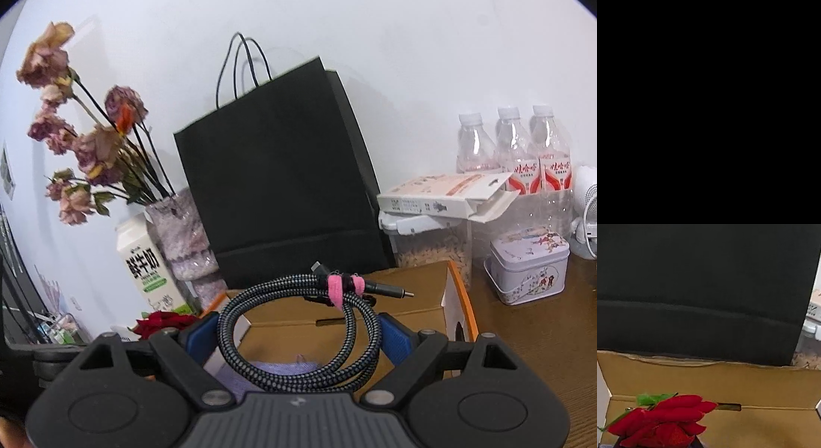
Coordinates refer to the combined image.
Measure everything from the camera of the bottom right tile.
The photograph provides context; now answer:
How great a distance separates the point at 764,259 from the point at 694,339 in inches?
4.87

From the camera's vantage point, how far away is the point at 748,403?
0.37 m

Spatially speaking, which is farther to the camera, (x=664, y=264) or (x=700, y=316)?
(x=700, y=316)

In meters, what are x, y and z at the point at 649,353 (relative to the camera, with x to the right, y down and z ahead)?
(-0.072, 0.021, 0.336)

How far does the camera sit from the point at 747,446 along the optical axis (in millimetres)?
311

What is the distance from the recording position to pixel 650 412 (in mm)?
121

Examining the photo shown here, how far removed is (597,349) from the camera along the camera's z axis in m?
0.33

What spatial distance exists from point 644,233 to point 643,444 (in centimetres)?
22.9

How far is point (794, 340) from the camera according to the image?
0.34 metres

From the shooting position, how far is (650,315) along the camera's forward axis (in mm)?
317

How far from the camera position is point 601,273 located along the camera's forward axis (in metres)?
0.29

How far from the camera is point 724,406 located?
0.36 meters

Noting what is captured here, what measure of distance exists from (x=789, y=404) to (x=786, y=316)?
129 millimetres

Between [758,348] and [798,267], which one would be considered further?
[758,348]

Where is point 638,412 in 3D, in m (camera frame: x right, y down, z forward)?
(-0.031, 0.034, 0.120)

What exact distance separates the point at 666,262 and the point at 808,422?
0.28 metres

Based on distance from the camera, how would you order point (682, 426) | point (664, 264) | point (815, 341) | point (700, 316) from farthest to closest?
point (815, 341)
point (700, 316)
point (664, 264)
point (682, 426)
